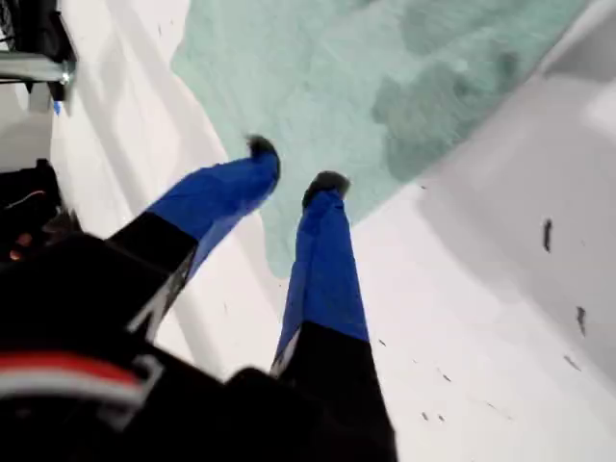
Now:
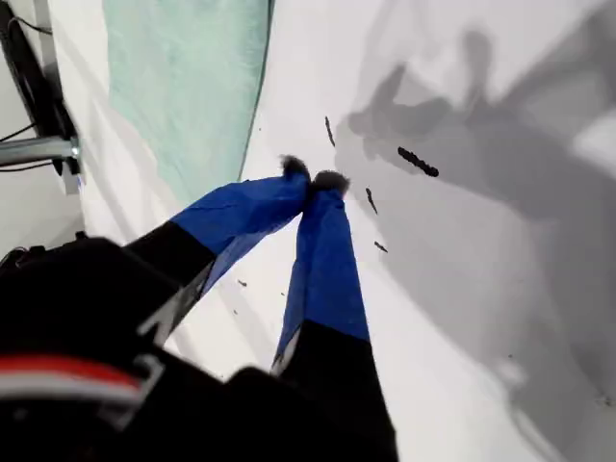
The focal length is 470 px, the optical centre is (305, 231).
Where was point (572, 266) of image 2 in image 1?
out of view
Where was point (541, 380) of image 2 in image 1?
out of view
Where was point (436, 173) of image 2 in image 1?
out of view
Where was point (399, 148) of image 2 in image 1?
out of view
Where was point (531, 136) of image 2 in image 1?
out of view
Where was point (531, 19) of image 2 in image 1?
out of view
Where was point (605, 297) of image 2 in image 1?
out of view
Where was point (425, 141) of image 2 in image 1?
out of view
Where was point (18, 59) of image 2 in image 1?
out of view
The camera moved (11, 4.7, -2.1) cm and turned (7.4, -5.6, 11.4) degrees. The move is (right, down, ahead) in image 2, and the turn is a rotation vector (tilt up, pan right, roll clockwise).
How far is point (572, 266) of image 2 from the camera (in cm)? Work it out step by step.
Same point in image 1: out of view, so can't triangulate
Estimated depth ~ 13.4 cm
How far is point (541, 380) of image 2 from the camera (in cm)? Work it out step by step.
Same point in image 1: out of view, so can't triangulate
Estimated depth ~ 15.4 cm
